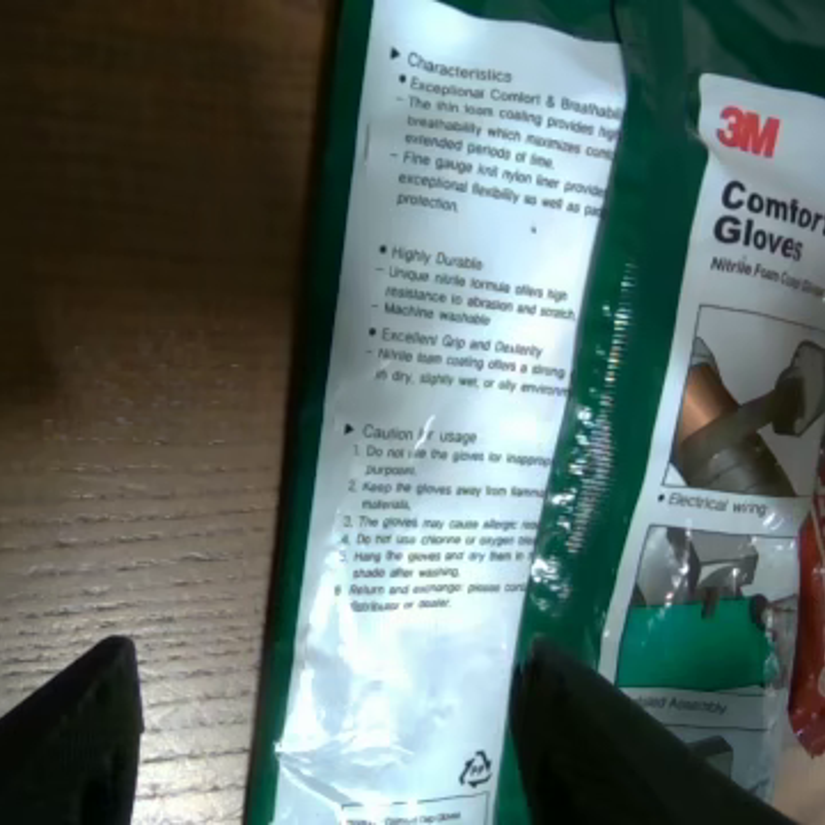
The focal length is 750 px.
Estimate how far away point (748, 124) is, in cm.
15.3
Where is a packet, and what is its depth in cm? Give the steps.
Pixel: (470, 118)
Endpoints: (295, 394), (559, 428)
Size in pixels = sqrt((559 - 295)^2 + (428 - 394)^2) = 266 px
Real size ≈ 5.4 cm
Distance = focal length * real size / size in pixels = 750 * 5.4 / 266 = 15.2 cm
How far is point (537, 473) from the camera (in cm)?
15.3
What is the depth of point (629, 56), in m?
0.14
